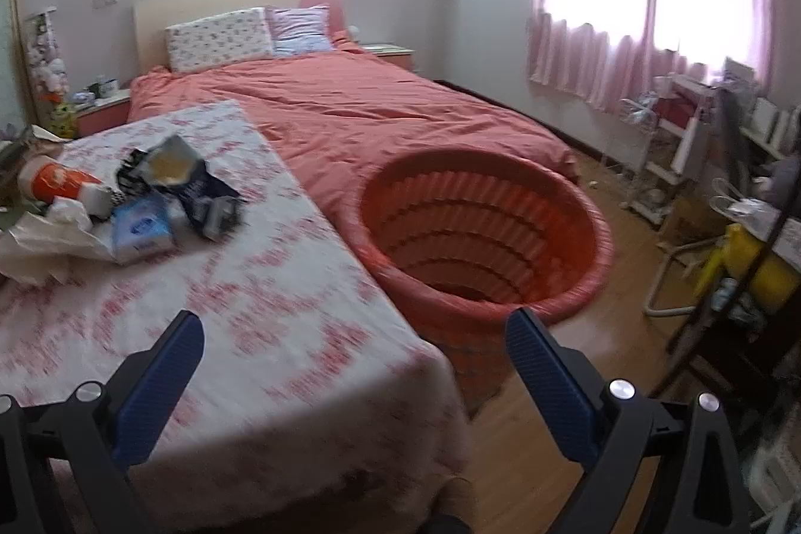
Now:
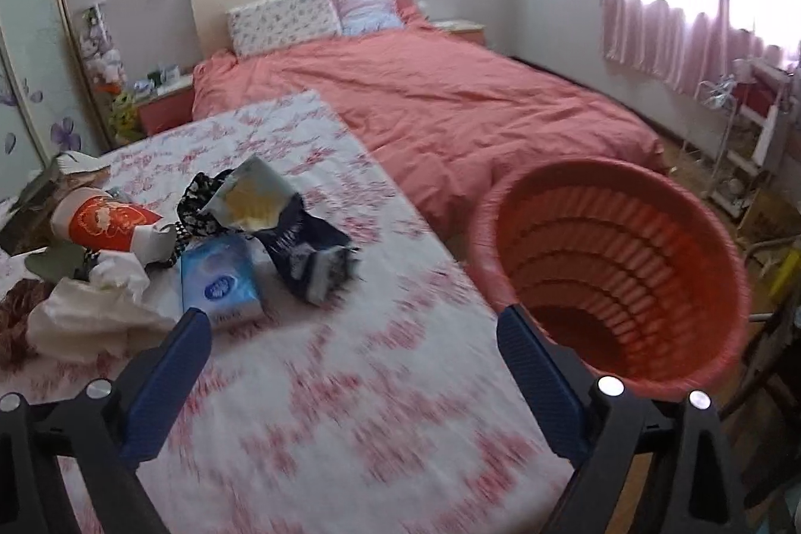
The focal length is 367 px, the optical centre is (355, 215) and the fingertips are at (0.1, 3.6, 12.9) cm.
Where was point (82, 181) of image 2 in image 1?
[45, 149]
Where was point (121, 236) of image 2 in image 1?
[72, 190]
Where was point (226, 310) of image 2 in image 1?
[145, 240]
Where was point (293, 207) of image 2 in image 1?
[199, 169]
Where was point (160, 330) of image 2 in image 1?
[96, 258]
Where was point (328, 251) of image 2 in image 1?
[222, 199]
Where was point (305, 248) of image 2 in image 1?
[206, 199]
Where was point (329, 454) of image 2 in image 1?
[209, 335]
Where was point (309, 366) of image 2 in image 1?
[202, 279]
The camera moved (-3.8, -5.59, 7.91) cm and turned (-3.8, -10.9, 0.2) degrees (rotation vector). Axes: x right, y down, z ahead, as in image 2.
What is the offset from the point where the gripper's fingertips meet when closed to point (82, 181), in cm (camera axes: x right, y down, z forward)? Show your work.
In image 1: (45, 149)
Lens distortion: too large to triangulate
Depth by eye ≈ 22.4 cm
Right of the camera ≈ -21.0 cm
Down from the camera ≈ -2.6 cm
Offset = (right, down, depth) - fingertips = (-21.0, -2.6, 22.4) - (0.1, 3.6, 12.9) = (-21.1, -6.2, 9.5) cm
Is that point where the fingertips would close? no
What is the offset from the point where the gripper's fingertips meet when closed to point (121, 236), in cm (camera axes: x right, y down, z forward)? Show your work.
In image 1: (72, 190)
Lens distortion: too large to triangulate
Depth by eye ≈ 22.2 cm
Right of the camera ≈ -16.7 cm
Down from the camera ≈ 1.6 cm
Offset = (right, down, depth) - fingertips = (-16.7, 1.6, 22.2) - (0.1, 3.6, 12.9) = (-16.8, -2.0, 9.3) cm
Is that point where the fingertips would close? no
